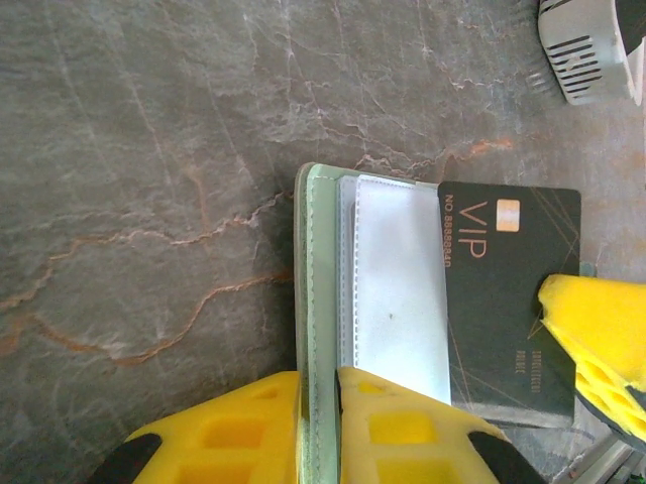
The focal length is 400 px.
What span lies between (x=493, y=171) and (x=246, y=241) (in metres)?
0.15

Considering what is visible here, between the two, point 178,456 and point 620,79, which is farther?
point 620,79

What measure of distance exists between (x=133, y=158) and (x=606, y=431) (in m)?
0.43

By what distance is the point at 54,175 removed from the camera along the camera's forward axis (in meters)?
0.07

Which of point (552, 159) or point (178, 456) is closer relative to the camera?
point (178, 456)

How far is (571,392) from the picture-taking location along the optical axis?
0.450ft

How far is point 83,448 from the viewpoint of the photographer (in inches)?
2.71

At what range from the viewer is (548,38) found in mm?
250

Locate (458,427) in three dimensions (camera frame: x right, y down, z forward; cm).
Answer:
(2.3, 3.0, 6.4)

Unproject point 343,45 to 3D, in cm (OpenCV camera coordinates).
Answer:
(0.8, -6.0, 12.1)

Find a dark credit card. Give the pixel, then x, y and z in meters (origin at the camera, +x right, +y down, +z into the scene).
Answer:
(510, 293), at (0.067, 0.018, 0.137)

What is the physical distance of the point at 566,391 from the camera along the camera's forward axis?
0.14m

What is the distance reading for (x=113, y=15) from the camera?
7.5 cm

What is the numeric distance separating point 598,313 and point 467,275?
4.2 centimetres

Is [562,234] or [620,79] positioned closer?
[562,234]

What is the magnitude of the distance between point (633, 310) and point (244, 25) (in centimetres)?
14.0

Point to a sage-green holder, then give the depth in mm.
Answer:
[321,282], 97 mm

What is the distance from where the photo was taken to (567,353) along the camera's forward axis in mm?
138

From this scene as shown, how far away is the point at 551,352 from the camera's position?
0.14 metres
